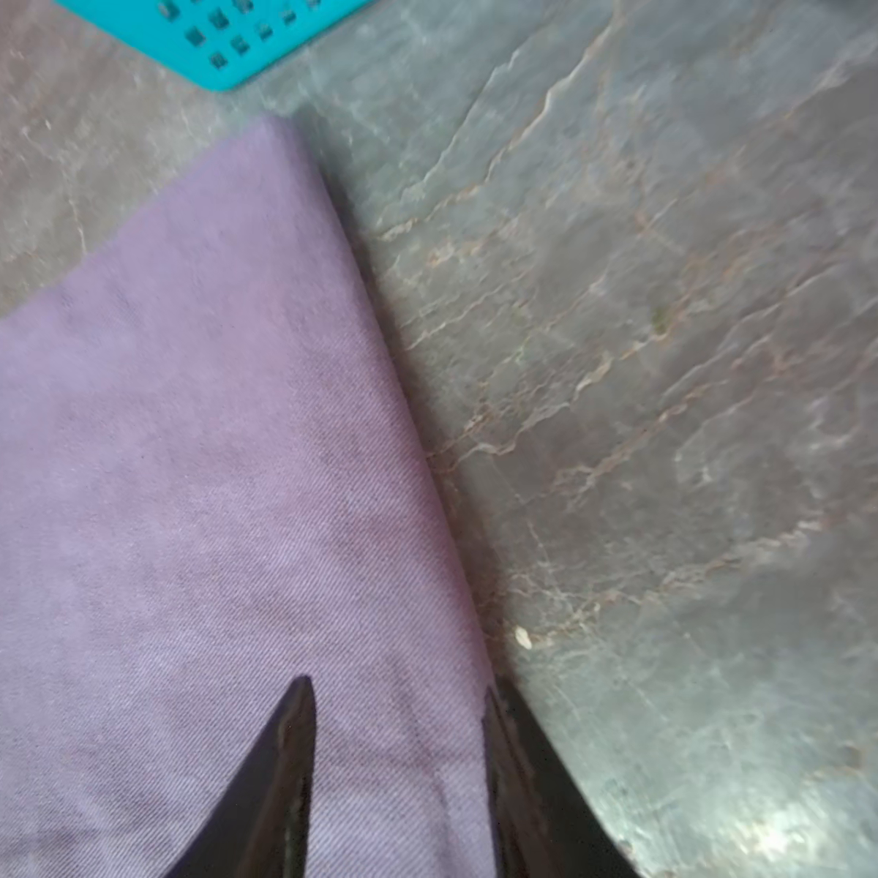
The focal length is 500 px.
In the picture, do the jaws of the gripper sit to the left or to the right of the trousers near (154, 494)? right
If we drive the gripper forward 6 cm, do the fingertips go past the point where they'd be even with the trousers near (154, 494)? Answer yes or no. no
